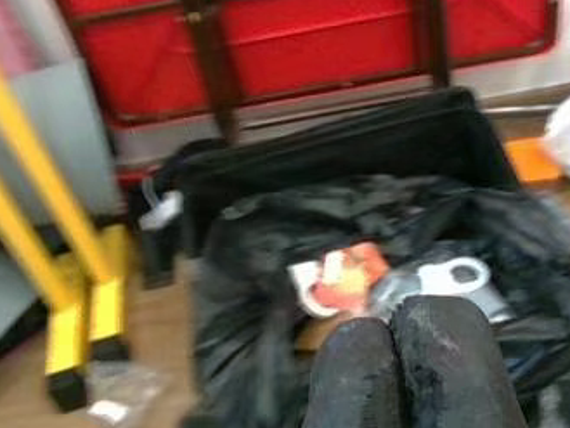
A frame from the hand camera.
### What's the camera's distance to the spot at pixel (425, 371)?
0.077 m.

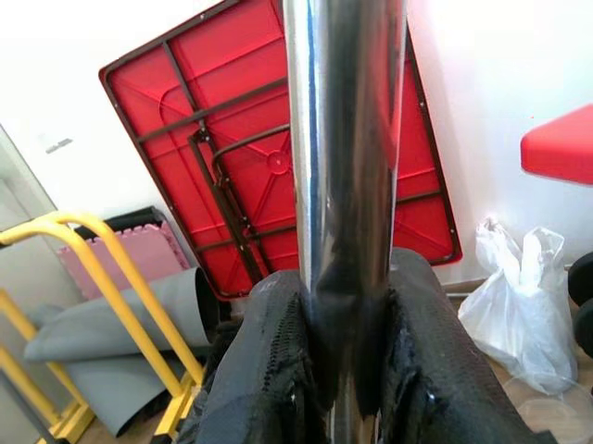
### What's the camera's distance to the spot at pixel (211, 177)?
1.106 m.

